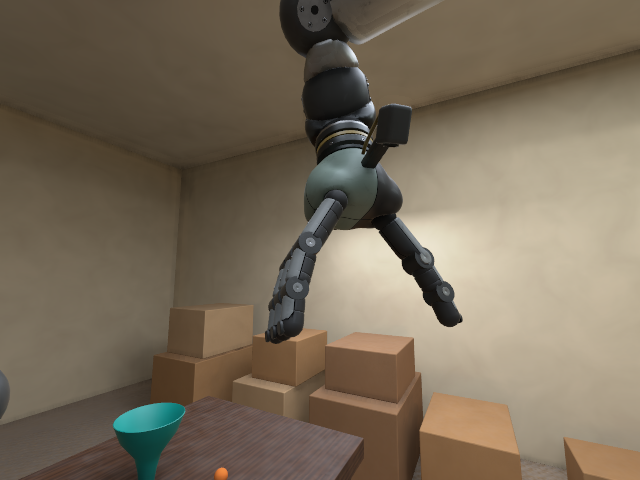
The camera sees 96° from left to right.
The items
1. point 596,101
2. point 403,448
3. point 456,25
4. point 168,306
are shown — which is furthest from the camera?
point 168,306

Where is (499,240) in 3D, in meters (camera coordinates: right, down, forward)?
(1.359, 0.004, 2.184)

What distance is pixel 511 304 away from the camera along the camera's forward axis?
2.10 metres

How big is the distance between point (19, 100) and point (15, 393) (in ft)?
8.35

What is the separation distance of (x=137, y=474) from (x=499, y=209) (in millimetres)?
2485

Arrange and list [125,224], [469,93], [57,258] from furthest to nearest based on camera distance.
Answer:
[125,224] > [57,258] > [469,93]

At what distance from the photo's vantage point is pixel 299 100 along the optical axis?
2.50m

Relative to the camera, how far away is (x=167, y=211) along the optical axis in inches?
152.50

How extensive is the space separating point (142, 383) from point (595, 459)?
403.6 cm

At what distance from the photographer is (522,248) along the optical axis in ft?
6.92

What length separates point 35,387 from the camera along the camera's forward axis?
262.7cm

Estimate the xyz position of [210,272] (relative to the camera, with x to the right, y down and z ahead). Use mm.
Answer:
(-1366, 405, 3601)

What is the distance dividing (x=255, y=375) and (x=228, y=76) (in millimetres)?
2311

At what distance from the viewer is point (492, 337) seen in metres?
2.13

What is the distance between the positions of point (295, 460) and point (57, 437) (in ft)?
8.89

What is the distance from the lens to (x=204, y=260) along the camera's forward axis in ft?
12.06

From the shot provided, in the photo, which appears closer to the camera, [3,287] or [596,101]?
[596,101]

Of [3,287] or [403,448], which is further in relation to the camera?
[3,287]

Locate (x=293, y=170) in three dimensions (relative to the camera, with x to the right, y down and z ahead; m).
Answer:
(-0.292, -0.765, 3.175)

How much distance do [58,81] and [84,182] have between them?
111.4 centimetres

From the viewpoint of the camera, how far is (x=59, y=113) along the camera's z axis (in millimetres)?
2697

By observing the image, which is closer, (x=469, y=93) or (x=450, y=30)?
(x=450, y=30)

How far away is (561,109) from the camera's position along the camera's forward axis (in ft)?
6.88
